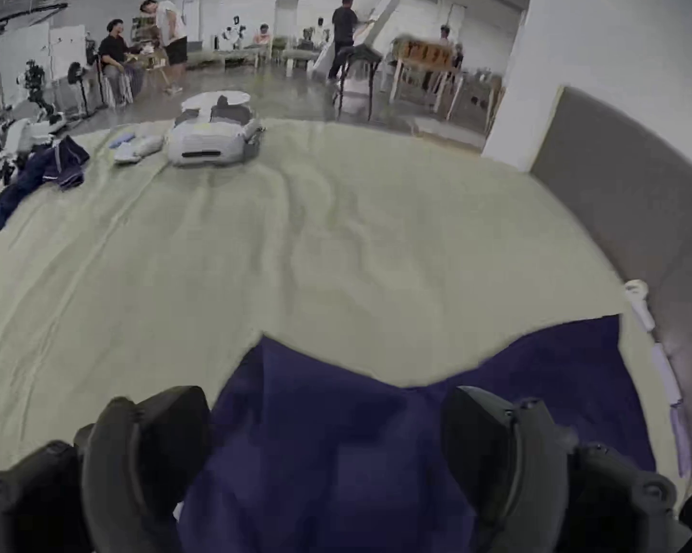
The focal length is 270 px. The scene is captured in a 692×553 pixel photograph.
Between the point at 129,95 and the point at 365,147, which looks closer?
the point at 365,147

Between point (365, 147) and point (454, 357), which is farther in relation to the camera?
point (365, 147)

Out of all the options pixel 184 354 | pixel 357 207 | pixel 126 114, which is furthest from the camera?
pixel 126 114

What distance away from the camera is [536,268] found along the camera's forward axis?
0.389 metres

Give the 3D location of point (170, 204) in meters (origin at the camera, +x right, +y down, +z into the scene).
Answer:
(-0.270, -0.111, 0.354)

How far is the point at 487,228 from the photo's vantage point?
43.9 cm

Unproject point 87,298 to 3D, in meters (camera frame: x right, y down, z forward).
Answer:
(-0.306, 0.028, 0.225)

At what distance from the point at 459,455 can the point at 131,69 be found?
453.4 cm

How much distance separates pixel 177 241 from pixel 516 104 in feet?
4.547

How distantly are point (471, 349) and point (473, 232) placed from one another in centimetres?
22.5

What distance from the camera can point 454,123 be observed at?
120.82 inches

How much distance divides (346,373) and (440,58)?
4.319 metres

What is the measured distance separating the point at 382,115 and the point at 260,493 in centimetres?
326.2

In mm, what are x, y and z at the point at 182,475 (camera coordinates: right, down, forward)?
(-54, 70, 66)

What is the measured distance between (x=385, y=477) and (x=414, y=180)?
19.57 inches

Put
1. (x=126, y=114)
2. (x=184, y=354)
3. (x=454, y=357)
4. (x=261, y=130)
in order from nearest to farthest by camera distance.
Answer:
(x=184, y=354) → (x=454, y=357) → (x=261, y=130) → (x=126, y=114)

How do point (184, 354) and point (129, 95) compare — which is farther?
point (129, 95)

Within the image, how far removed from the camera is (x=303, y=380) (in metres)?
0.208

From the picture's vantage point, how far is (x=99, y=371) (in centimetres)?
18.0

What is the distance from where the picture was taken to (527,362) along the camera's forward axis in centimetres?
25.4

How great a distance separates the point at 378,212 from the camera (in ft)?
1.344

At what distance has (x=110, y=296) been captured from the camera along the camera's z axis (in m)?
0.235

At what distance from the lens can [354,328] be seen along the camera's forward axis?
26.6cm
